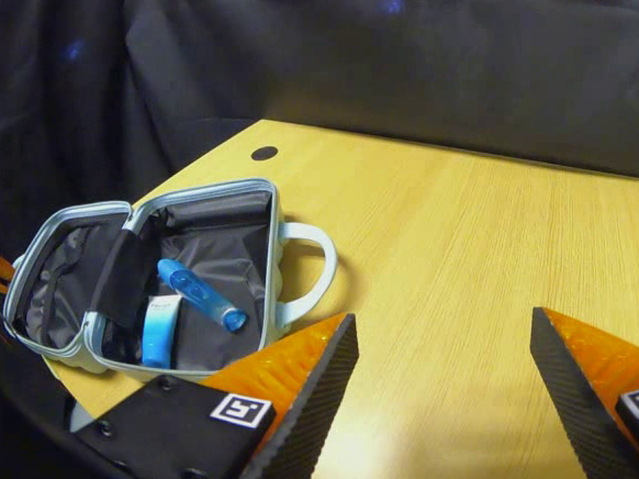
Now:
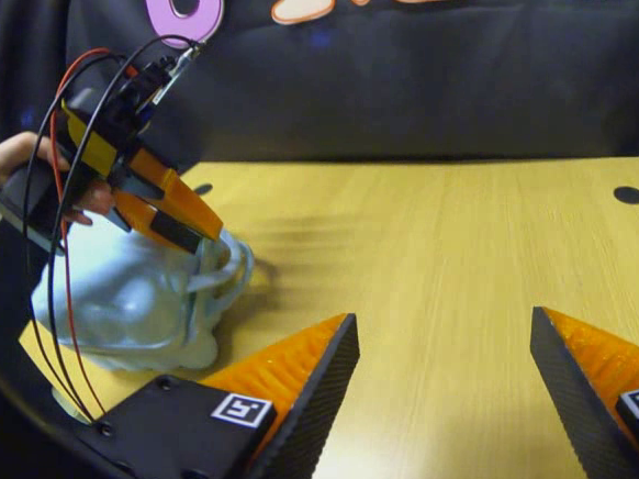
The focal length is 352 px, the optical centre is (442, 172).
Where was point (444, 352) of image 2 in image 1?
hidden
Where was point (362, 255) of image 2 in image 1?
[464, 265]
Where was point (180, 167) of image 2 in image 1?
[239, 123]
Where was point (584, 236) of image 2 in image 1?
out of view
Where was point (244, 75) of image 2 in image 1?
[339, 33]
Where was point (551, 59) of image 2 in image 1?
out of view
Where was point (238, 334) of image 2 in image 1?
hidden
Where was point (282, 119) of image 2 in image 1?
[375, 89]
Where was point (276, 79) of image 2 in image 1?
[378, 44]
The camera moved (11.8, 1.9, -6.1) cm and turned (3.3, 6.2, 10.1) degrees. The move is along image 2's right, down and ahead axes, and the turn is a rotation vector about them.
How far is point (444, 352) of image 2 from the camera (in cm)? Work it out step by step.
In image 1: hidden, so can't triangulate
Depth ≈ 32.6 cm
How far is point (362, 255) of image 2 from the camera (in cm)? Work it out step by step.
In image 1: (464, 265)
Lens distortion: too large to triangulate
Depth ≈ 47.4 cm
